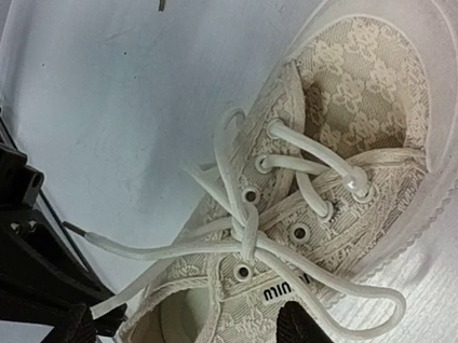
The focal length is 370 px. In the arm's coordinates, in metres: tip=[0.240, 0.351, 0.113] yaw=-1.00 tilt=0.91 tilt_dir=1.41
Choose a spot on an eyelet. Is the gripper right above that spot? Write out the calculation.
Eyelet: pixel (298, 231)
Where the gripper would land: (195, 318)
Offset right in the image ~ -0.002 m
Offset up in the image ~ 0.015 m
Image right, in the arm's axes = (cos(yaw), sin(yaw)) = (cos(-1.00), sin(-1.00)) = (0.540, -0.841)
Image up, in the arm's axes = (-sin(yaw), cos(yaw)) = (0.841, 0.540)
Move = offset right * image right + offset up * image up = -0.002 * (0.540, -0.841) + 0.015 * (0.841, 0.540) = (0.012, 0.010) m
Goal = tip + move = (0.240, 0.351) + (0.012, 0.010) = (0.252, 0.361) m
Distance to move = sqrt(0.012**2 + 0.010**2) = 0.016 m
Lined up (within 0.02 m)? 0.016 < 0.02, so yes
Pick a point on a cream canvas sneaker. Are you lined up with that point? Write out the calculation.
Cream canvas sneaker: pixel (320, 188)
Where the gripper would land: (195, 318)
Offset right in the image ~ 0.007 m
Offset up in the image ~ 0.033 m
Image right, in the arm's axes = (cos(yaw), sin(yaw)) = (cos(-1.00), sin(-1.00)) = (0.540, -0.841)
Image up, in the arm's axes = (-sin(yaw), cos(yaw)) = (0.841, 0.540)
Move = offset right * image right + offset up * image up = 0.007 * (0.540, -0.841) + 0.033 * (0.841, 0.540) = (0.032, 0.012) m
Goal = tip + move = (0.240, 0.351) + (0.032, 0.012) = (0.272, 0.363) m
Distance to move = sqrt(0.032**2 + 0.012**2) = 0.034 m
Lined up (within 0.02 m)? 0.034 >= 0.02, so no
